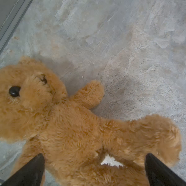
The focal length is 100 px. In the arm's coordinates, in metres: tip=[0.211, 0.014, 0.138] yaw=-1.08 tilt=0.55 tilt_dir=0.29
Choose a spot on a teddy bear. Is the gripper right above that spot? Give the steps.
Teddy bear: at (71, 128)
Spot straight below the gripper: (88, 140)
Error right in the picture ≈ -0.025 m
Error up in the picture ≈ 0.015 m
Picture right, in the arm's axes = (cos(yaw), sin(yaw)) = (cos(-1.08), sin(-1.08)) = (0.471, -0.882)
Picture up, in the arm's axes = (-sin(yaw), cos(yaw)) = (0.882, 0.471)
Move = error right × picture right + error up × picture up = -0.025 × (0.471, -0.882) + 0.015 × (0.882, 0.471) = (0.001, 0.029) m
Goal = tip + move = (0.211, 0.014) + (0.001, 0.029) = (0.212, 0.043) m
Distance to move = √(0.001² + 0.029²) = 0.029 m
Lined up (within 0.02 m)? 0.029 ≥ 0.02, so no
